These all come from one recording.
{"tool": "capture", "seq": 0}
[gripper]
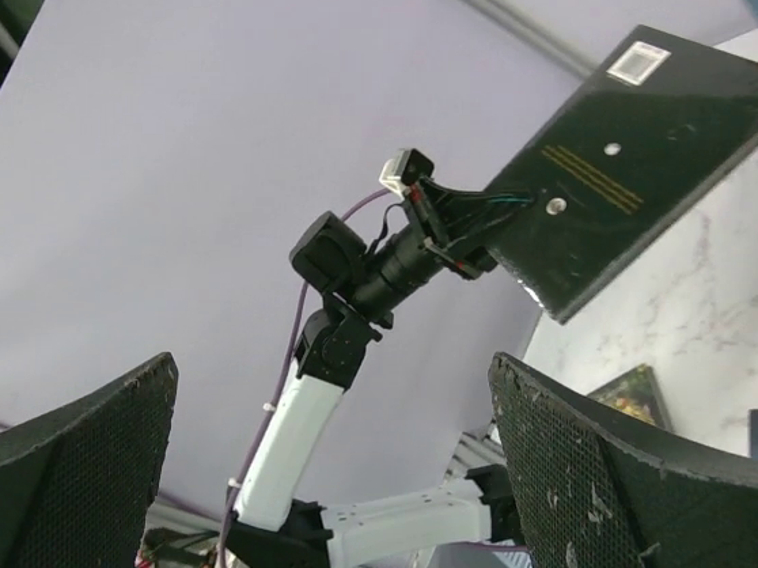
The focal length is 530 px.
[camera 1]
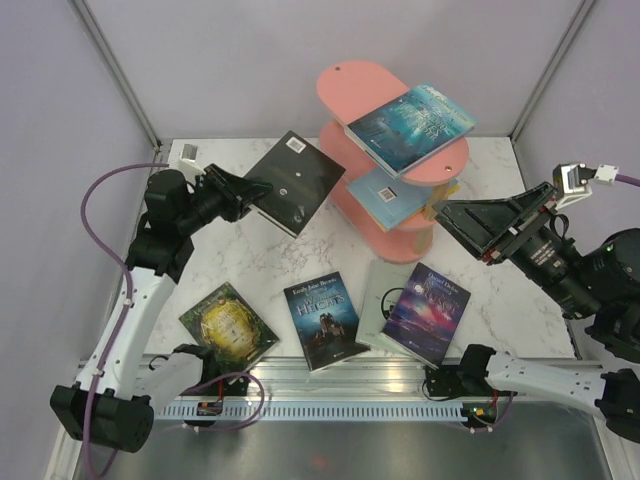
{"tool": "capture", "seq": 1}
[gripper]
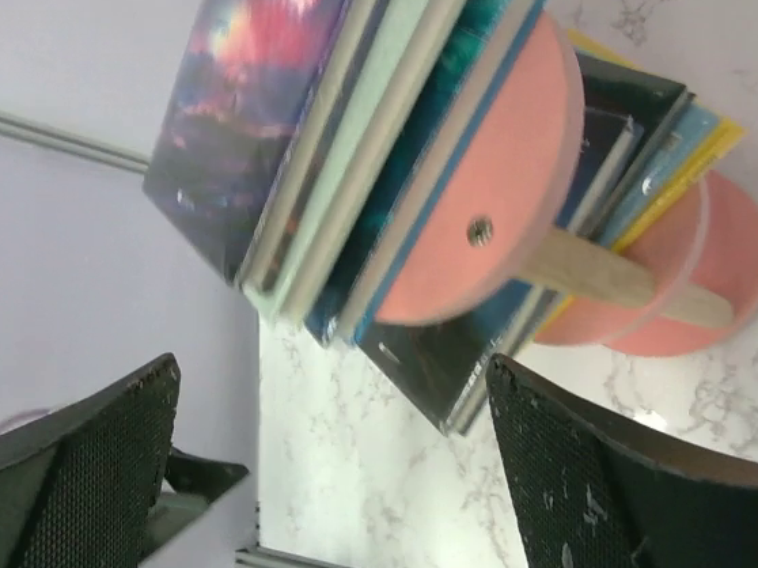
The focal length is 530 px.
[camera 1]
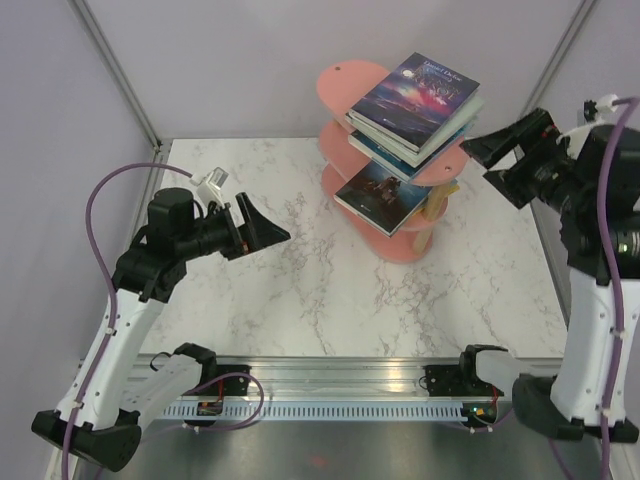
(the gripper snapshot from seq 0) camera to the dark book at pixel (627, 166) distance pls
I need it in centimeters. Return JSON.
{"result_cm": 39.0}
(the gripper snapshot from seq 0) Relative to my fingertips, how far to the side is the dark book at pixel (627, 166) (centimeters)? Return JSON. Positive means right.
{"right_cm": 21.8}
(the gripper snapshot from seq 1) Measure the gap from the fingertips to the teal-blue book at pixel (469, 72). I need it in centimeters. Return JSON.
{"result_cm": 14.4}
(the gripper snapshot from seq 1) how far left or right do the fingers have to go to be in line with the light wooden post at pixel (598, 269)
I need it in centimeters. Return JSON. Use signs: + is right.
{"right_cm": 14.1}
